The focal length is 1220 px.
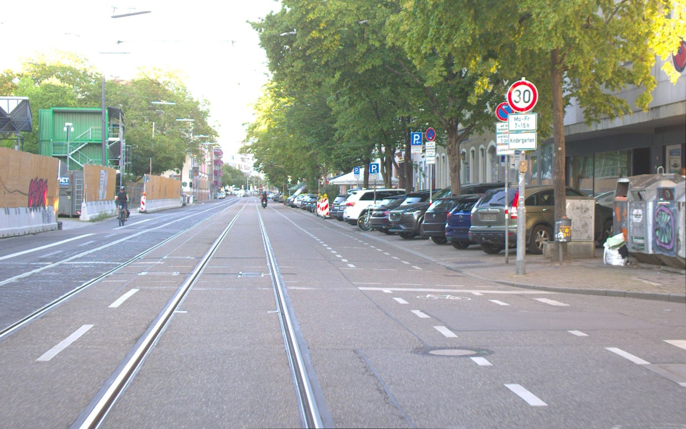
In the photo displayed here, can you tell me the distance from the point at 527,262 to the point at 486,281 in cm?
492

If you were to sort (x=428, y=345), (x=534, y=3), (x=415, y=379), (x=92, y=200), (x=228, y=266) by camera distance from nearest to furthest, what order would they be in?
1. (x=415, y=379)
2. (x=428, y=345)
3. (x=534, y=3)
4. (x=228, y=266)
5. (x=92, y=200)

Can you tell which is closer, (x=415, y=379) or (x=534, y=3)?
(x=415, y=379)

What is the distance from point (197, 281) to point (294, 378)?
10.6m

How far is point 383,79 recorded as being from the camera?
40464mm

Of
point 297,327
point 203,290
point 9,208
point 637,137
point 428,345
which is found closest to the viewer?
point 428,345

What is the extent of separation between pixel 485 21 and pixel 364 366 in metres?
14.3

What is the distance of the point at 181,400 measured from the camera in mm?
8834

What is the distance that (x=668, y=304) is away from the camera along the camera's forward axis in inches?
686

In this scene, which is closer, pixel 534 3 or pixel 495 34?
pixel 534 3

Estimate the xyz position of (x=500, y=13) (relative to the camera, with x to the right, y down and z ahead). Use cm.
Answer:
(323, -395, 2481)

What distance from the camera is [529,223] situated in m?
28.9

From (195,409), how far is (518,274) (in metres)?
15.3

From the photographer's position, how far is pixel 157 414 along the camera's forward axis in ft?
27.2

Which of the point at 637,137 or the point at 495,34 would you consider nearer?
the point at 495,34

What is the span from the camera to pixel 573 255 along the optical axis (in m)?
24.9

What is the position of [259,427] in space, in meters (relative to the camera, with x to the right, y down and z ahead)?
(-0.53, 1.39, 7.89)

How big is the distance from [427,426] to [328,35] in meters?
27.8

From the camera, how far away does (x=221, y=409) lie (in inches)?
333

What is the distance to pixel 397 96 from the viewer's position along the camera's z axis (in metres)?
43.4

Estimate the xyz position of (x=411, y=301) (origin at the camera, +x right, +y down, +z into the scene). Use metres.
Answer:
(0.99, 1.26, 17.10)

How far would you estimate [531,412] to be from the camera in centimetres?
856

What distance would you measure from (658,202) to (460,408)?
15.1 m
